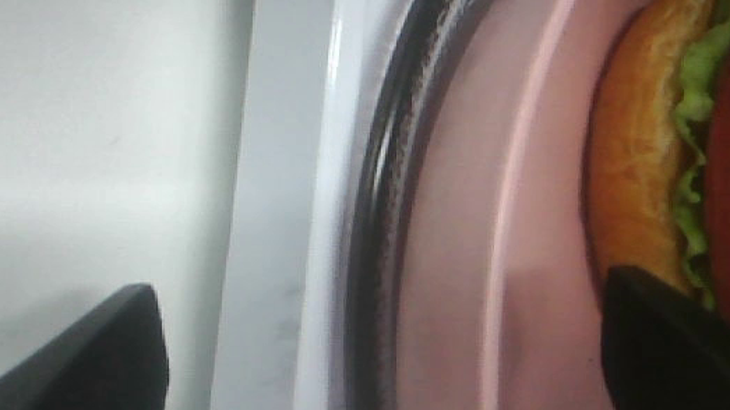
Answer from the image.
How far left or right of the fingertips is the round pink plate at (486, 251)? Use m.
From here, 0.016 metres right.
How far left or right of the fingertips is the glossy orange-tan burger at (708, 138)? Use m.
From here, 0.075 metres right.
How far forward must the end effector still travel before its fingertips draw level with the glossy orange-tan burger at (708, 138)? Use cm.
4.4 centimetres.
